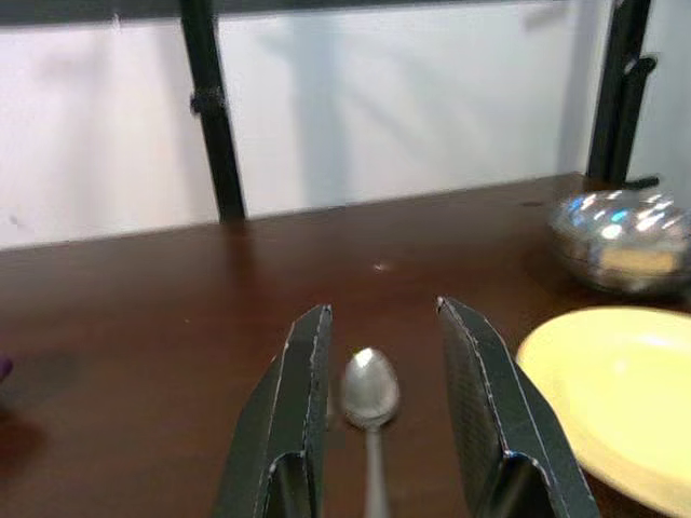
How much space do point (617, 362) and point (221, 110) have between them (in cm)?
62.6

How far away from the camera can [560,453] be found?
6.6 centimetres

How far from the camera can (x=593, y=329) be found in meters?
0.369

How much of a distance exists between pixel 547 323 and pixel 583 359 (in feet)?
0.129

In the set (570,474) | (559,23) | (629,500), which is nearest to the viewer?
(570,474)

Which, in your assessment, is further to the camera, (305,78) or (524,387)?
(305,78)

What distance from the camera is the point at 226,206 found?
76.0cm

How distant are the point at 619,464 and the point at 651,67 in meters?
0.936

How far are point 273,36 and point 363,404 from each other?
73.1 centimetres

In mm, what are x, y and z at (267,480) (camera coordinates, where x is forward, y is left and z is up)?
(62, 12, -32)

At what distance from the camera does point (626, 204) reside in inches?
19.05

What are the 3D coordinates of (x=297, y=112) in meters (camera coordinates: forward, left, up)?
(0.883, 0.105, 0.289)

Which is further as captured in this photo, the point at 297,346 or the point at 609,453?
the point at 609,453

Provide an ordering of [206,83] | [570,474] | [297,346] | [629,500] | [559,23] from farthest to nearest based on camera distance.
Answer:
[559,23]
[206,83]
[629,500]
[297,346]
[570,474]

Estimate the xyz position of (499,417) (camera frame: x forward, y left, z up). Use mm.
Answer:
(71, -24, -26)

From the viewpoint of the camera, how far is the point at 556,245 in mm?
438

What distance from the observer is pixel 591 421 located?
292mm

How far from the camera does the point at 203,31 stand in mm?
653

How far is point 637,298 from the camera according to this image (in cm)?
41.6

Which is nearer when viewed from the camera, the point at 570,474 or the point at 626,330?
the point at 570,474

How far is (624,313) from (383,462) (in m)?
0.250

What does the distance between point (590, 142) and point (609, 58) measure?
0.660ft

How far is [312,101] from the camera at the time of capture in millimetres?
880
